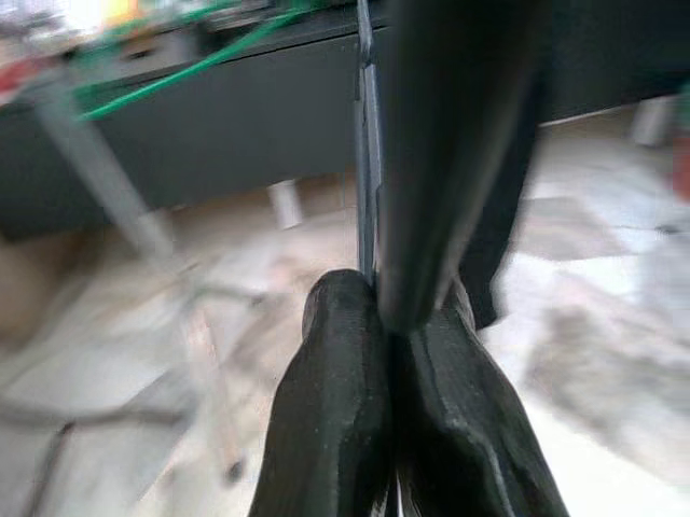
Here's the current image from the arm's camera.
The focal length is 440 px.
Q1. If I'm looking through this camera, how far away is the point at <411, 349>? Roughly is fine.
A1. About 7 centimeters.

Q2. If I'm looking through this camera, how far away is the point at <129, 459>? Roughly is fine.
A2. About 88 centimeters.

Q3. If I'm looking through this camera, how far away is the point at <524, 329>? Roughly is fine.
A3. About 95 centimeters.

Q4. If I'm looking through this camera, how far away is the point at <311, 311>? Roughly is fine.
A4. About 8 centimeters.

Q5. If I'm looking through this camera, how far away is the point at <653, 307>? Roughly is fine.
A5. About 94 centimeters.

